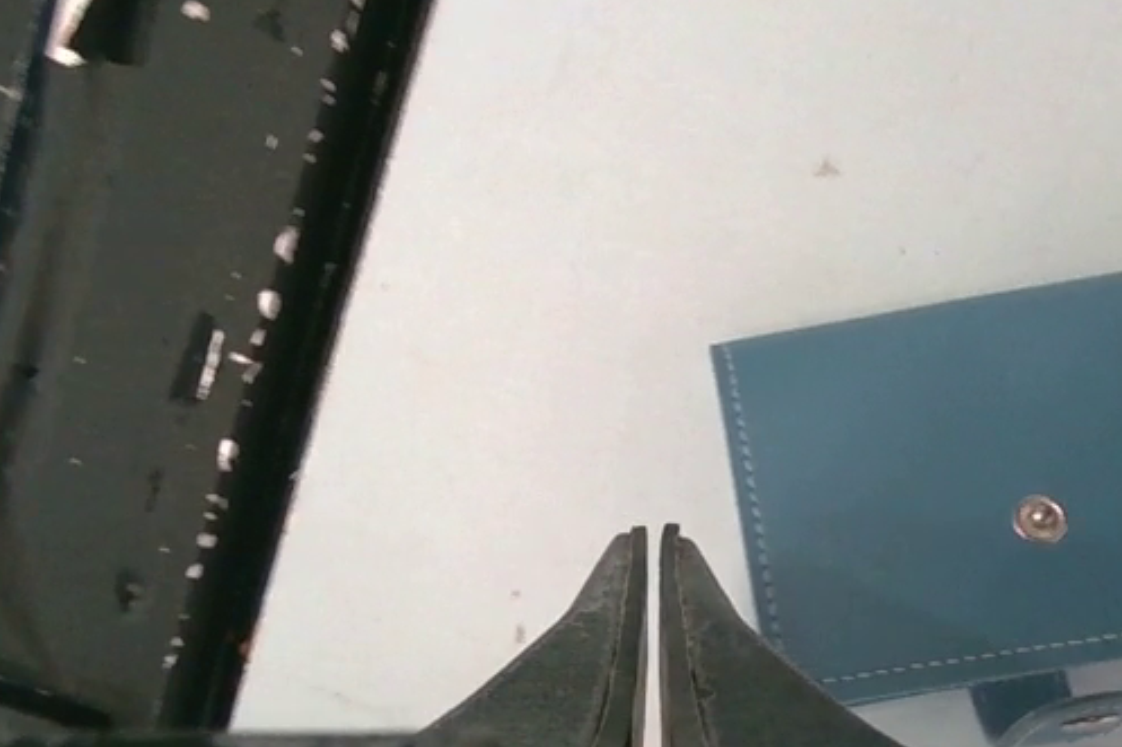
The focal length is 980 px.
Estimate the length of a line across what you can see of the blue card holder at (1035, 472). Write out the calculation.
True size ≈ 9.0 cm
Edge pixels: (1016, 292), (1095, 732)
Size in pixels = sqrt((1095 - 1016)^2 + (732 - 292)^2) = 447 px
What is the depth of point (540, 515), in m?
0.209
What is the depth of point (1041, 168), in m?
0.200
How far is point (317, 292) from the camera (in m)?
0.205
